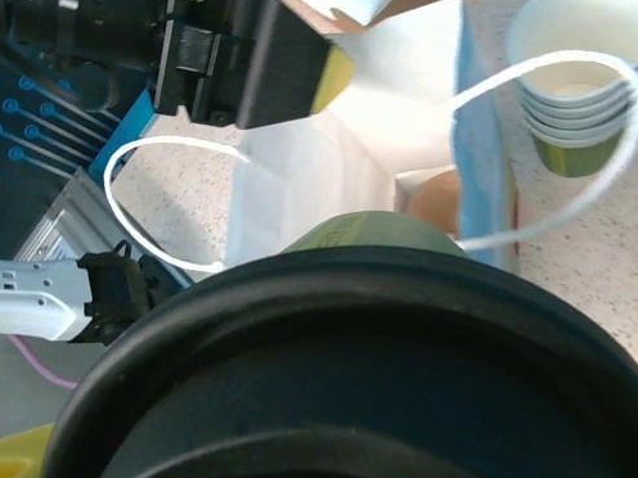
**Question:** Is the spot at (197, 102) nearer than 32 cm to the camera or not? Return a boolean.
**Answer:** true

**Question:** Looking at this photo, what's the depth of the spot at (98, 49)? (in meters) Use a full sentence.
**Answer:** Measured from the camera, the spot at (98, 49) is 0.226 m away.

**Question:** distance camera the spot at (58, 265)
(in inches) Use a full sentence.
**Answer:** The spot at (58, 265) is at a depth of 18.2 in.

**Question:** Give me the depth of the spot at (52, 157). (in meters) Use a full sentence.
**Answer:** In this image, the depth of the spot at (52, 157) is roughly 0.739 m.

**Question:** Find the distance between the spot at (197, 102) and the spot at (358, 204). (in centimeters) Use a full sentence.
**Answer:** A string stretched from the spot at (197, 102) to the spot at (358, 204) would measure 16.5 cm.

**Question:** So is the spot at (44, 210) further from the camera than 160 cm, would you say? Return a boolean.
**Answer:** false

